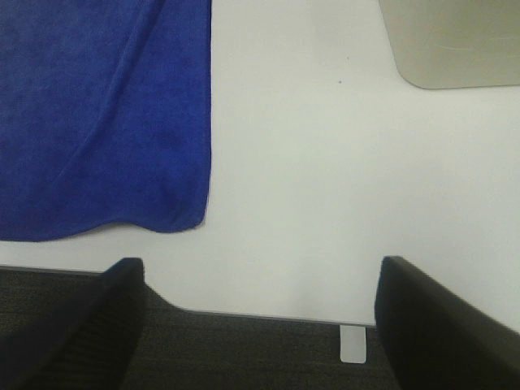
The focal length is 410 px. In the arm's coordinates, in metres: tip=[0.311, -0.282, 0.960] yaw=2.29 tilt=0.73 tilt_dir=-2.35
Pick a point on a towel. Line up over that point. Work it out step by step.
Towel: pixel (106, 80)
Spot straight below the gripper: (269, 318)
Offset right in the picture ≈ -0.167 m
Offset up in the picture ≈ 0.236 m
Picture right, in the arm's axes = (cos(yaw), sin(yaw)) = (cos(2.29), sin(2.29)) = (-0.659, 0.752)
Picture up, in the arm's axes = (-sin(yaw), cos(yaw)) = (-0.752, -0.659)
Move = offset right · picture right + offset up · picture up = -0.167 · (-0.659, 0.752) + 0.236 · (-0.752, -0.659) = (-0.067, -0.281) m
Target = tip + move = (0.311, -0.282) + (-0.067, -0.281) = (0.244, -0.563) m
Distance to move = √((-0.067)² + (-0.281)²) = 0.289 m
Already lined up (within 0.02 m)? 0.289 ≥ 0.02, so no
